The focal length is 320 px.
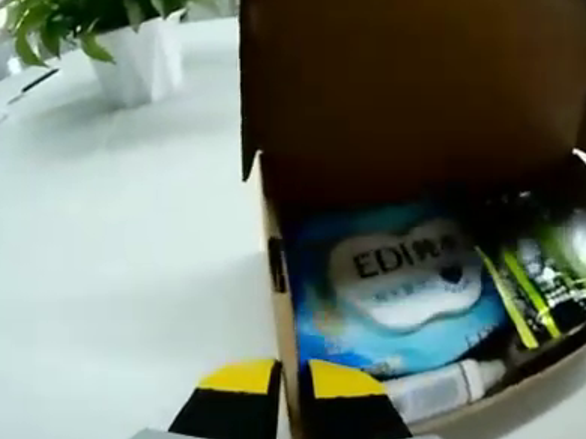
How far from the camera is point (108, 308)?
20.5 cm

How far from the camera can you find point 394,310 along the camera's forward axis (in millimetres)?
171

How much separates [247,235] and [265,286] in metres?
0.050

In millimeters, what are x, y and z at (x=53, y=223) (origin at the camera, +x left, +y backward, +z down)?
(246, -259, 6)

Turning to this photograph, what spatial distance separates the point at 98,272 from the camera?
8.86 inches

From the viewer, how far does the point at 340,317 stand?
172 millimetres

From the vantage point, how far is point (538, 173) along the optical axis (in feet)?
0.708

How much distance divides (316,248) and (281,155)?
6.5 cm

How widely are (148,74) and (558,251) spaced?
509 mm

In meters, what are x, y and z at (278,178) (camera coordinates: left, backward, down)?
(0.009, -0.193, -0.025)

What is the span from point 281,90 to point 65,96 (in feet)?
1.873

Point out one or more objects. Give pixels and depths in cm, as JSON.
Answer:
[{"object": "green packet", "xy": [555, 269], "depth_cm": 15.2}, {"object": "white table", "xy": [51, 269], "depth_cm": 22.3}, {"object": "tube", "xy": [442, 387], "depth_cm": 14.2}]

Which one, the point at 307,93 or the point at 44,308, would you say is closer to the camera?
the point at 307,93

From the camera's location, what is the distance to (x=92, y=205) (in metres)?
0.276

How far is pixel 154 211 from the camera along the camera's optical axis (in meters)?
0.272

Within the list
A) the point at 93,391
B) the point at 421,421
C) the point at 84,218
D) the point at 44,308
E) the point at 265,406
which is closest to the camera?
the point at 265,406

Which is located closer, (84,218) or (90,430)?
(90,430)

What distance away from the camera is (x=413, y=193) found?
219mm
